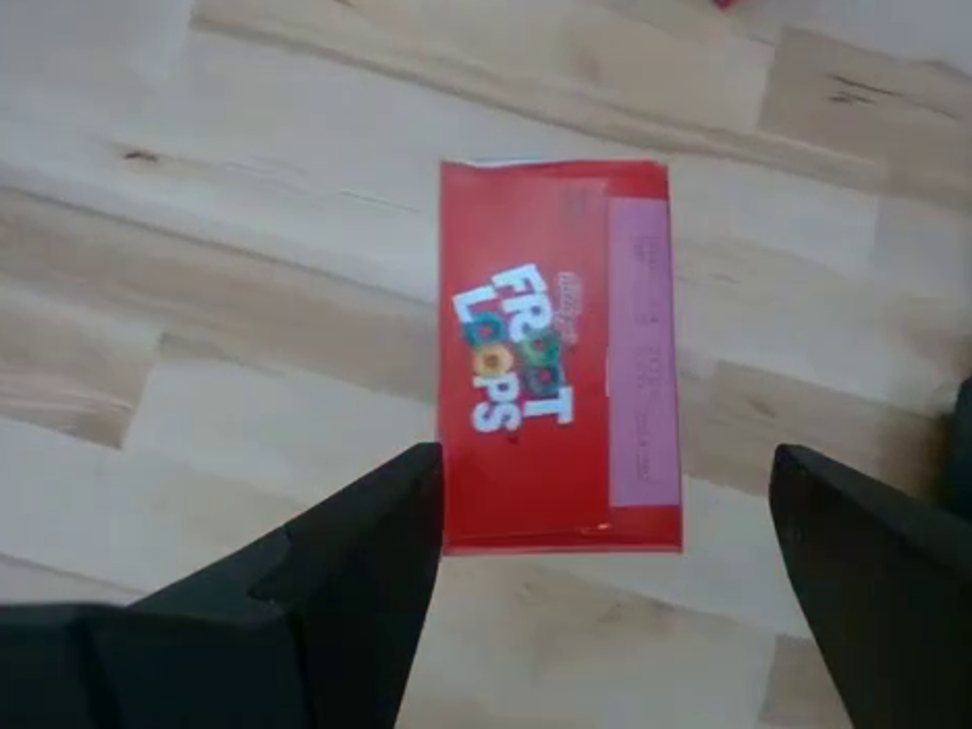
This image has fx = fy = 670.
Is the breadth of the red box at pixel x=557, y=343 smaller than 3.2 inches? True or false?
true
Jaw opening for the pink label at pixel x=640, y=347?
approximately 0.4 inches
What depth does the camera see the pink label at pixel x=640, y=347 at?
approximately 4.6 inches
